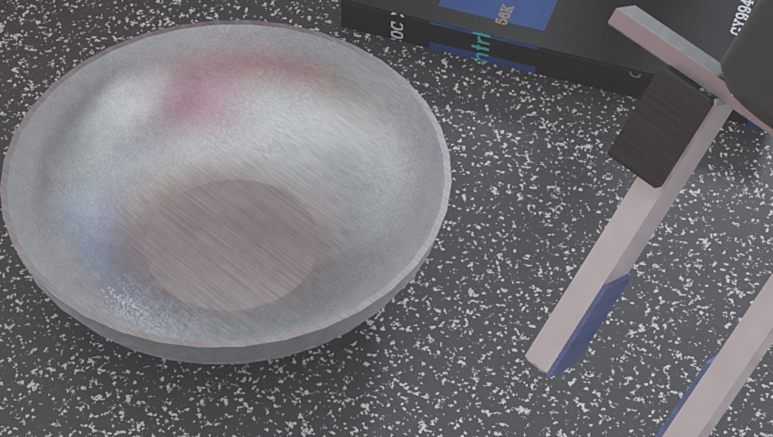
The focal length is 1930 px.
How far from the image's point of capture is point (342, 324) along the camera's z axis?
2.594 feet

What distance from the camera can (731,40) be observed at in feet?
3.123

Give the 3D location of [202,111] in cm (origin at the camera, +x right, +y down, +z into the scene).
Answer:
(-8.7, -5.1, 91.5)

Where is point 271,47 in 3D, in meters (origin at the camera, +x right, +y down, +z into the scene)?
(-0.054, -0.081, 0.911)

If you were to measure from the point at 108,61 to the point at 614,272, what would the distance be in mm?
368

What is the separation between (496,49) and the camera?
3.138ft

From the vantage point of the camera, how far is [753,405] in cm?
82.4

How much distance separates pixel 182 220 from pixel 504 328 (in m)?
0.157

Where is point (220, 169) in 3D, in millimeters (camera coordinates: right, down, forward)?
(-78, -23, 907)

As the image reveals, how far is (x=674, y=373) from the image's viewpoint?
0.835m

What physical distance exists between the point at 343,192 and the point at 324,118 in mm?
39

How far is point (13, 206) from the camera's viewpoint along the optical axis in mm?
835

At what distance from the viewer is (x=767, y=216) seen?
0.898 meters

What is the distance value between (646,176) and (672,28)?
15.46 inches

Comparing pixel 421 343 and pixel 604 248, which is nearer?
pixel 604 248

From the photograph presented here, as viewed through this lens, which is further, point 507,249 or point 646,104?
point 507,249

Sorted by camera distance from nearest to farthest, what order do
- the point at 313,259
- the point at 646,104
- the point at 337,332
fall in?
1. the point at 646,104
2. the point at 337,332
3. the point at 313,259

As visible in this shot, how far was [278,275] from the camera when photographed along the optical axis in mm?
864

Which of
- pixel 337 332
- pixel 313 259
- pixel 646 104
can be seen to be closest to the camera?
pixel 646 104

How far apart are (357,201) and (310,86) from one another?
0.063 m

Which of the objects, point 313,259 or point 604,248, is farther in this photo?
point 313,259

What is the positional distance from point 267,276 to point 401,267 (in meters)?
0.065

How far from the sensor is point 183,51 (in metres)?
0.909
